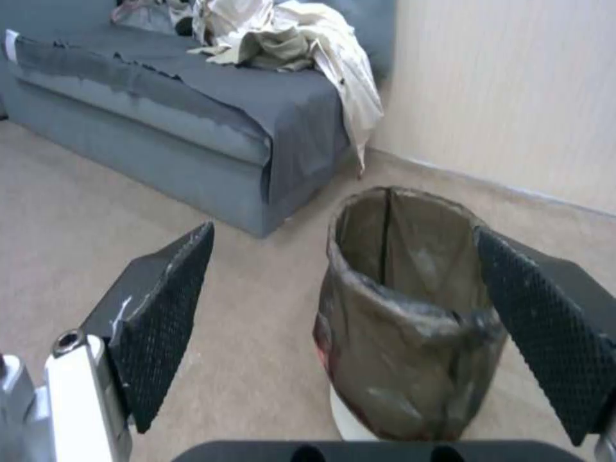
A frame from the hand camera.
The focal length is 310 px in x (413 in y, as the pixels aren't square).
The real-world distance between the point at 384,70 and the point at 230,127 is approximately 28 inches.
Between the point at 230,127 and the point at 419,160, the one lying at greater depth is the point at 419,160.
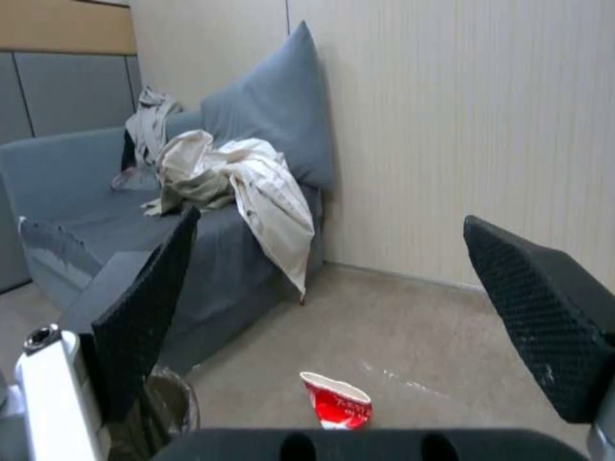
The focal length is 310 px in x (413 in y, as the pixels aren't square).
The real-world distance between the point at 182,24 and the point at 278,269 is approximately 46 inches.
Between the point at 473,75 and the point at 182,24, the one lying at greater depth is the point at 182,24.
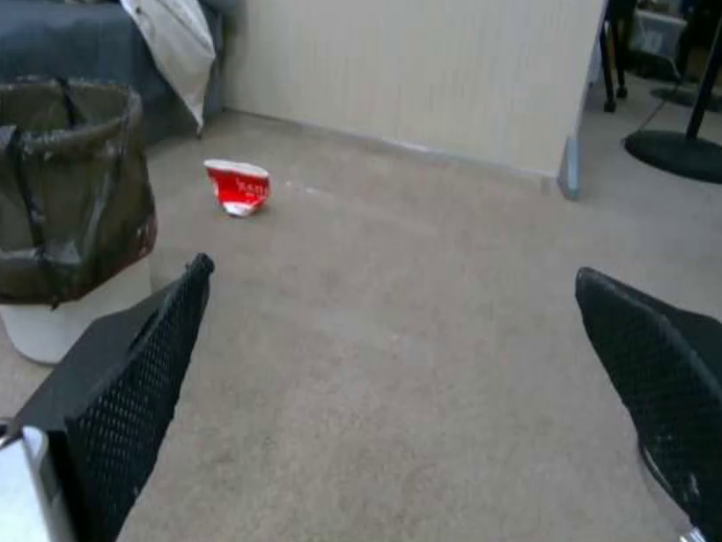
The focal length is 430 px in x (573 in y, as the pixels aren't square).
The real-world distance between the point at 240,454 and the point at 627,502 is approximately 18 inches.
Between the point at 218,55 and the point at 240,454, the one lying at greater depth is the point at 218,55.
